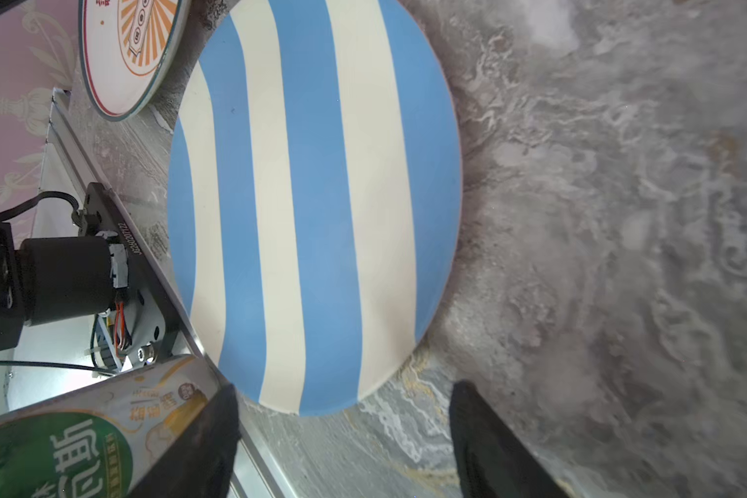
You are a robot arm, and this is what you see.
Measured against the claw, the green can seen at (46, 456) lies left.
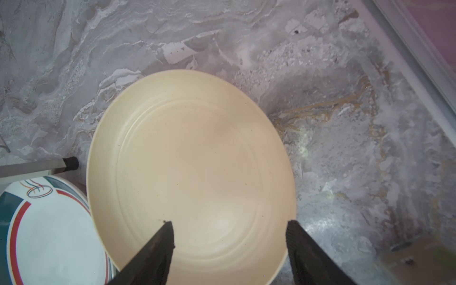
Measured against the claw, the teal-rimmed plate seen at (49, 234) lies left.
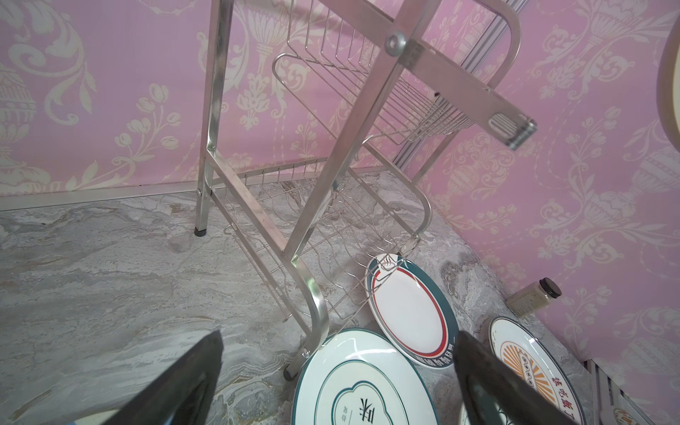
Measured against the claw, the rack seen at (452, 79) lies right.
